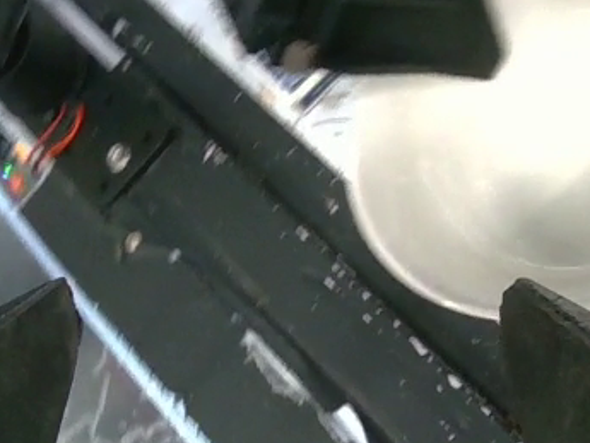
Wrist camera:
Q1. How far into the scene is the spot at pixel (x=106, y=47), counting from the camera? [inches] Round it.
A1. I'd say 19 in.

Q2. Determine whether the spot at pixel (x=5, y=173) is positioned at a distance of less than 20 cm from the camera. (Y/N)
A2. N

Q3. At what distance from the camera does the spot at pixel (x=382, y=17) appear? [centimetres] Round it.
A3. Around 21 cm.

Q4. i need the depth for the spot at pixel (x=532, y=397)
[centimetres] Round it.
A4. About 13 cm from the camera.

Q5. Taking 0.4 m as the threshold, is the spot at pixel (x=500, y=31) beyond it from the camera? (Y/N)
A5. N

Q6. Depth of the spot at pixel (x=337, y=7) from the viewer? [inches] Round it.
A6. 8 in, roughly.

